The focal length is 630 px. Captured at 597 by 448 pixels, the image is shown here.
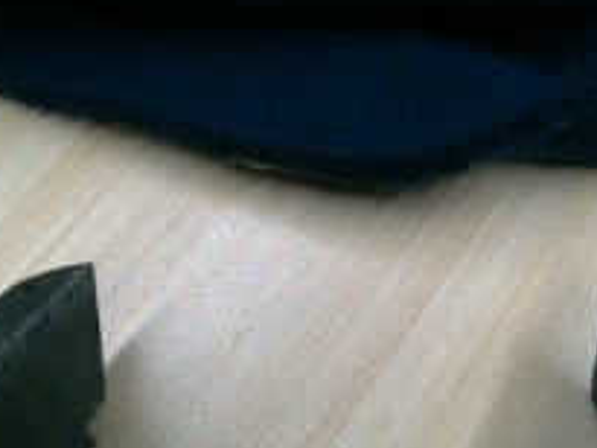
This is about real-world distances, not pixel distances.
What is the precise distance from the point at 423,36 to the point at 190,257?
0.059 m

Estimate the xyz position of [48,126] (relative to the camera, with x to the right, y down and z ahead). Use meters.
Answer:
(-0.051, -0.020, 0.129)

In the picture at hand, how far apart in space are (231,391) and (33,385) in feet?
0.127

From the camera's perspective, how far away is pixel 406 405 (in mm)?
100

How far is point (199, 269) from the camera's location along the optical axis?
0.112m

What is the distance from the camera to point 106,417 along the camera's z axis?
9.8 centimetres

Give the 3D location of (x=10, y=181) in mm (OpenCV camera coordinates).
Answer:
(-56, -8, 122)

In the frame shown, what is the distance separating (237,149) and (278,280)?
0.085ft

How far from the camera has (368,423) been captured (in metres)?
0.099

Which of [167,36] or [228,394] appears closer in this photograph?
[228,394]

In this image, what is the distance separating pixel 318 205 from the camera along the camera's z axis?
0.120 metres

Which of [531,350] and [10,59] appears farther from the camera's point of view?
[10,59]

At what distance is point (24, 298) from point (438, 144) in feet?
0.217

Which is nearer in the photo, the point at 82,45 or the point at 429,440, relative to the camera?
the point at 429,440

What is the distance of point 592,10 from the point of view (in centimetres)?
12.6

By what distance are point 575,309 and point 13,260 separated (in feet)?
0.329

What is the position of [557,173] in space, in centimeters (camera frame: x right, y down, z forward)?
(5.1, -1.0, 12.5)

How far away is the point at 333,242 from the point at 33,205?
0.057 metres

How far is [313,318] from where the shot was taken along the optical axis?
0.353ft

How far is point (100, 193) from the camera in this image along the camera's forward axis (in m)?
0.121

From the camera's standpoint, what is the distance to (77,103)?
0.127 metres
